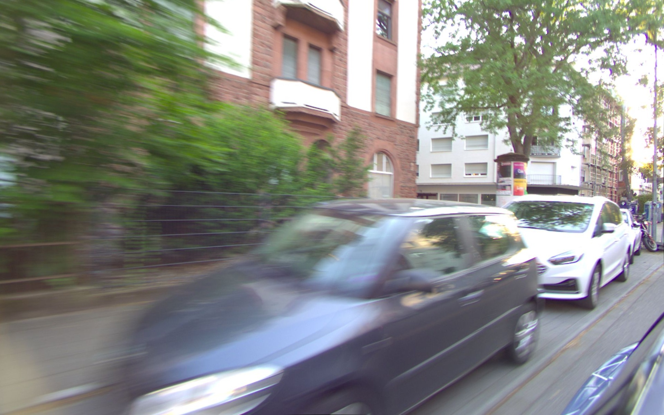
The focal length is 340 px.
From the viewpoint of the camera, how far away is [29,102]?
348 cm

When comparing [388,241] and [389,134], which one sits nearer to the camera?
[388,241]

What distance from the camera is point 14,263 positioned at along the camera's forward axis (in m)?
4.69

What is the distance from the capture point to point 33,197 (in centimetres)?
393

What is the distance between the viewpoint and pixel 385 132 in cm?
1672

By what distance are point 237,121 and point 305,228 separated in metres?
5.01

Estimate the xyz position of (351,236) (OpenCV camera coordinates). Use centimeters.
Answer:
(25, 34, 361)

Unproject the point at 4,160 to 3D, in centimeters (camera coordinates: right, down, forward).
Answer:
(-358, -45, 380)

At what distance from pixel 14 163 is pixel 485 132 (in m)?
37.0

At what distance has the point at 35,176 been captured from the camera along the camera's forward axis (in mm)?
4146

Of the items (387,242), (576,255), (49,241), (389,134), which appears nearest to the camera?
(387,242)

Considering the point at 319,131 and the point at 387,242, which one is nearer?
the point at 387,242

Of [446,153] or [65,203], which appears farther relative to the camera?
[446,153]

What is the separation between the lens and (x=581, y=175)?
37.2 m

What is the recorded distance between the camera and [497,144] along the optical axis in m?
34.2

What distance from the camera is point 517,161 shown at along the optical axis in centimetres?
1781

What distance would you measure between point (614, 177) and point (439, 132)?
29610 mm

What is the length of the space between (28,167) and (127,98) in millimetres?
2158

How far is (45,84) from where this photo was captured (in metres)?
4.12

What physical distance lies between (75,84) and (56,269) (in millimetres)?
2172

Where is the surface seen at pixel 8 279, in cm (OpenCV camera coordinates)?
(-424, 97, 456)

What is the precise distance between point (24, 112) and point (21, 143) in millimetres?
356

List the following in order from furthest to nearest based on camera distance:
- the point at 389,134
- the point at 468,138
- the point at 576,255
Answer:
the point at 468,138 → the point at 389,134 → the point at 576,255
